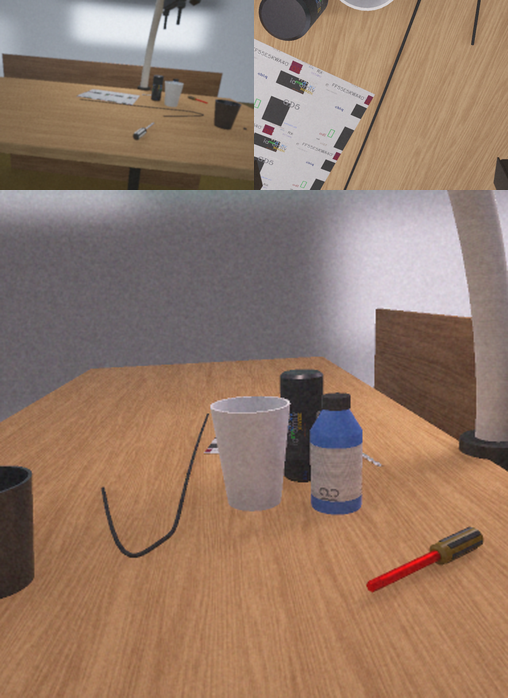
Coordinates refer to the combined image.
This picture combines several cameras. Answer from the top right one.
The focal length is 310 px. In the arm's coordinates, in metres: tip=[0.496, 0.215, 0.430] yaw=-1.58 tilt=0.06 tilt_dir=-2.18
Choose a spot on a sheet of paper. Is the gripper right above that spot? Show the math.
Sheet of paper: pixel (292, 117)
Going straight down, the gripper lands at: (379, 10)
Gap right in the picture ≈ -0.155 m
Gap up in the picture ≈ -0.177 m
Picture right, in the arm's axes = (cos(yaw), sin(yaw)) = (cos(-1.58), sin(-1.58)) = (-0.009, -1.000)
Picture up, in the arm's axes = (-sin(yaw), cos(yaw)) = (1.000, -0.009)
Move = gap right * picture right + gap up * picture up = -0.155 * (-0.009, -1.000) + (-0.177) * (1.000, -0.009) = (-0.176, 0.157) m
Goal = tip + move = (0.496, 0.215) + (-0.176, 0.157) = (0.320, 0.372) m
Distance to move = sqrt((-0.176)^2 + 0.157^2) = 0.236 m
Lined up (within 0.02 m)? 0.236 >= 0.02, so no
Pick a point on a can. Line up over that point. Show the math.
Can: pixel (290, 17)
Going straight down, the gripper lands at: (379, 10)
Gap right in the picture ≈ -0.092 m
Gap up in the picture ≈ 0.021 m, after correcting for the viewing angle (in raw pixels, the point is below the landing spot)
Picture right, in the arm's axes = (cos(yaw), sin(yaw)) = (cos(-1.58), sin(-1.58)) = (-0.009, -1.000)
Picture up, in the arm's axes = (-sin(yaw), cos(yaw)) = (1.000, -0.009)
Move = gap right * picture right + gap up * picture up = -0.092 * (-0.009, -1.000) + 0.021 * (1.000, -0.009) = (0.022, 0.092) m
Goal = tip + move = (0.496, 0.215) + (0.022, 0.092) = (0.518, 0.307) m
Distance to move = sqrt(0.022^2 + 0.092^2) = 0.095 m
Lined up already (within 0.02 m)? 0.095 >= 0.02, so no
